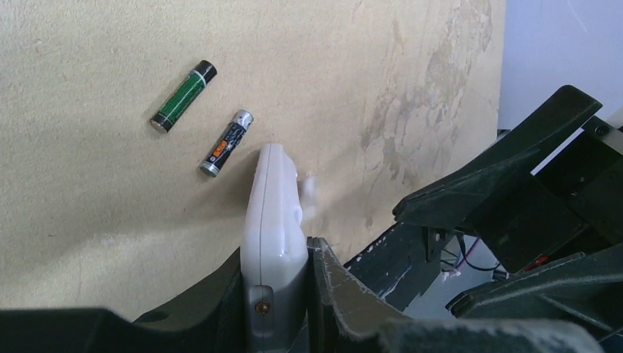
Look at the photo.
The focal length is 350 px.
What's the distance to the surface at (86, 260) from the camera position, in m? 0.155
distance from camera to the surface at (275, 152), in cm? 19.5
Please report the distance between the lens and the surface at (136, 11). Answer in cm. 15.8
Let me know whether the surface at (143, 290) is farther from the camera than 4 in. Yes.
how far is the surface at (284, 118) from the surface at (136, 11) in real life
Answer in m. 0.106
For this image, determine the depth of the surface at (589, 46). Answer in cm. 57.5
